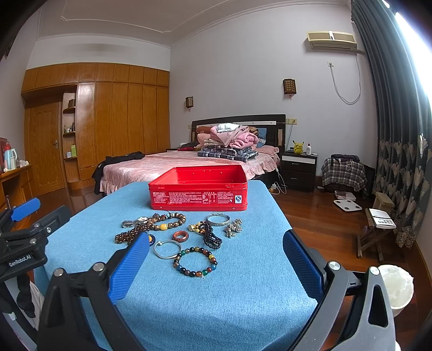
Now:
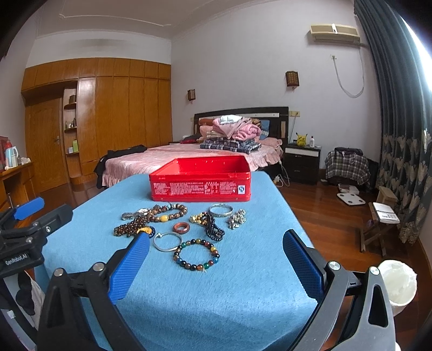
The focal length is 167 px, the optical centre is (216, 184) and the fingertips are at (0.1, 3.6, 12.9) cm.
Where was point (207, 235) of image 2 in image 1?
[205, 244]
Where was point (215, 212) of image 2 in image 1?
[212, 221]
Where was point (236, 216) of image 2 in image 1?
[233, 225]
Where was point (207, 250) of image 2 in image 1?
[206, 257]
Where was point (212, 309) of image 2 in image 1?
[211, 312]
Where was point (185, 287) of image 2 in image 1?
[185, 292]
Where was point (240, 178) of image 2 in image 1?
[237, 188]
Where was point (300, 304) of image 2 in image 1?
[294, 308]
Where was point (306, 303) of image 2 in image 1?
[299, 307]
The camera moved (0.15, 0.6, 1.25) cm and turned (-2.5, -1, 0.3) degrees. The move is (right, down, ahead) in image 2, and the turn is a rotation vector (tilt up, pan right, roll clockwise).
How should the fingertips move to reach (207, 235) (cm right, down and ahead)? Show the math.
In image 1: (205, 244)
Lens distortion: small
Without the rotation = (205, 244) rotated by (2.5, 1, -0.3) degrees = (208, 236)
Parallax in x = 208 - 207 = 1 px, too small to triangulate
Estimated depth: about 24.4 cm
Right of the camera: about -1.3 cm
Down from the camera: about 7.8 cm
From the fingertips = (right, down, depth) - fingertips = (-1.3, 7.8, 24.4) - (0.1, 3.6, 12.9) = (-1.4, 4.2, 11.5) cm
Would the fingertips close on that exact spot? no
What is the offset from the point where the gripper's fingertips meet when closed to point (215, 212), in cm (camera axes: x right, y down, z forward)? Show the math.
In image 1: (212, 221)
Lens distortion: small
Without the rotation = (212, 221) rotated by (2.5, 1, -0.3) degrees = (215, 213)
Parallax in y = 213 - 212 = 1 px, too small to triangulate
Estimated depth: about 33.6 cm
Right of the camera: about -0.2 cm
Down from the camera: about 5.9 cm
From the fingertips = (right, down, depth) - fingertips = (-0.2, 5.9, 33.6) - (0.1, 3.6, 12.9) = (-0.3, 2.3, 20.7) cm
Would the fingertips close on that exact spot? no
